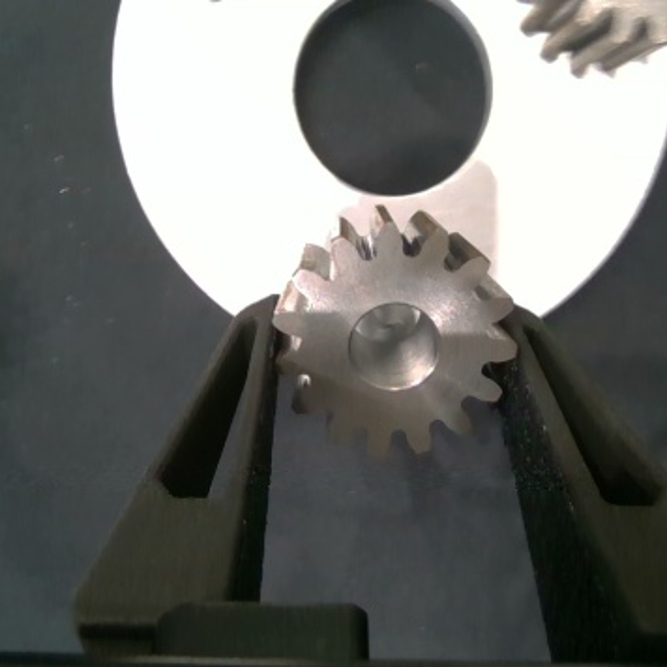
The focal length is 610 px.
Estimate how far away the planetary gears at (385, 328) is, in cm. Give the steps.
Physical size: about 4.0 cm
Edges: (300, 264), (482, 400)
Apparent size = sqrt((482 - 300)^2 + (400 - 264)^2) = 227 px
Depth = focal length * physical size / apparent size = 610 * 4.0 / 227 = 10.7 cm
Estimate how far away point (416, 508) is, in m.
0.180
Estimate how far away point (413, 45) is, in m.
0.153
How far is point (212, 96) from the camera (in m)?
0.152
